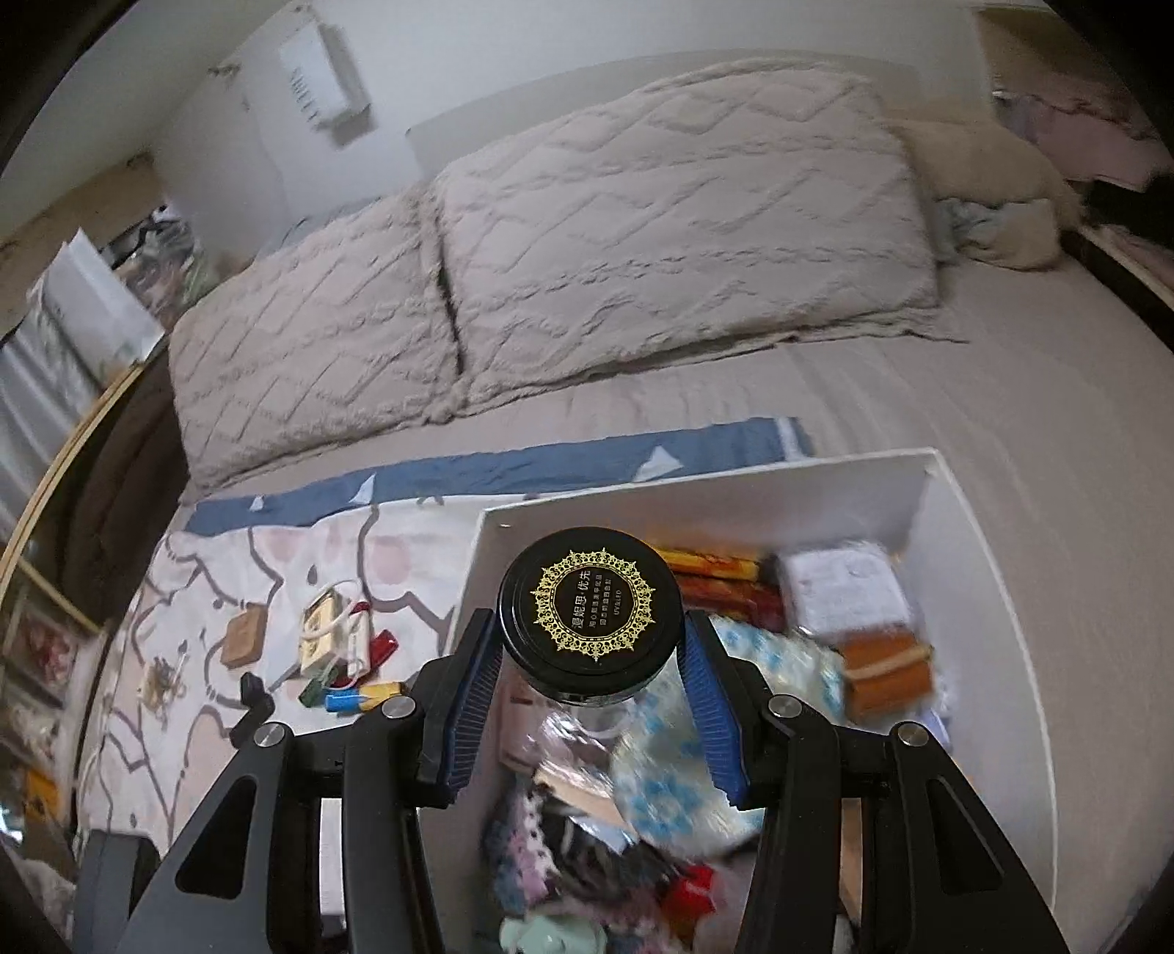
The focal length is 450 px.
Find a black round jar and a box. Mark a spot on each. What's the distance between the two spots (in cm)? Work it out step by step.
Black round jar: pixel (588, 604), depth ≈ 11.2 cm
Box: pixel (902, 498), depth ≈ 21.9 cm
Offset in the image plane ≈ 18.4 cm
Depth offset = 21.9 - 11.2 = 10.7 cm
Total distance = sqrt(offset in the image plane^2 + depth offset^2) = sqrt(18.4^2 + 10.7^2) = 21.3 cm
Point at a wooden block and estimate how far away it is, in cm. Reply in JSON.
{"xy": [242, 647], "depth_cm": 37.7}
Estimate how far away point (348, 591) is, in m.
0.381
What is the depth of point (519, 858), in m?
0.168
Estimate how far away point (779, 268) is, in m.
0.440
